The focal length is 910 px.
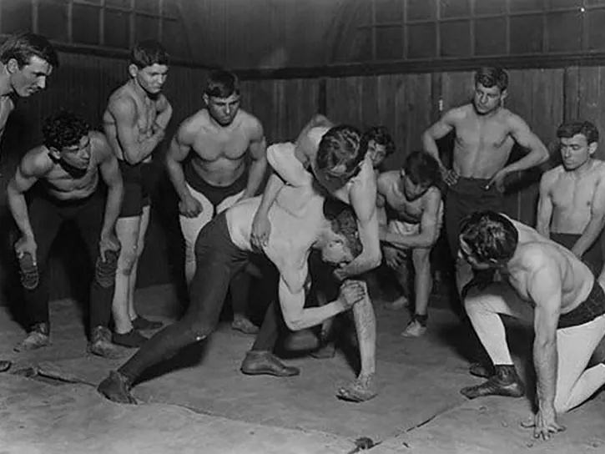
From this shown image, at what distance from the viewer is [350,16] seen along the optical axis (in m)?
7.33

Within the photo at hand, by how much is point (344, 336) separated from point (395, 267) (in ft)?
3.60

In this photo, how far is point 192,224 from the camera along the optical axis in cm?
523

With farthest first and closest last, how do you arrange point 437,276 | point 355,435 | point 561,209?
point 437,276 → point 561,209 → point 355,435

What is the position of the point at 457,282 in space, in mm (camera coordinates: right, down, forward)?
(903, 323, 5279)

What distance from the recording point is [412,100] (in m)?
6.64

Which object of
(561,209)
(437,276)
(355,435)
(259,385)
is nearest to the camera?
(355,435)

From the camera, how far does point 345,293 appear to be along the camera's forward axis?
3.93 metres

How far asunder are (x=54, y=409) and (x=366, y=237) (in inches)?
60.3

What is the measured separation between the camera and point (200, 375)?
4503mm

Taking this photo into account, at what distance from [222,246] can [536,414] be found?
4.99ft

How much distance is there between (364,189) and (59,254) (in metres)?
3.22

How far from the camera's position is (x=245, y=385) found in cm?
434

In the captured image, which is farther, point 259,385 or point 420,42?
point 420,42

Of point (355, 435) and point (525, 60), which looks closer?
point (355, 435)

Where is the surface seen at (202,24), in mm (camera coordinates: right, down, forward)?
(-828, -1673, 7481)

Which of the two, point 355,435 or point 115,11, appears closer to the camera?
point 355,435

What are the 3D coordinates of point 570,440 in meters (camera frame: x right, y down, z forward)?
(1.05, 0.83, 3.56)

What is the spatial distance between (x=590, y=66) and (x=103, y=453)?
13.4 feet

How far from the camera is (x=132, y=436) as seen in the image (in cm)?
355

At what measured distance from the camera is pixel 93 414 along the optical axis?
383 cm

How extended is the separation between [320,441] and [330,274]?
1.37 meters

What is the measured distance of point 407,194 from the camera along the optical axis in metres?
5.68
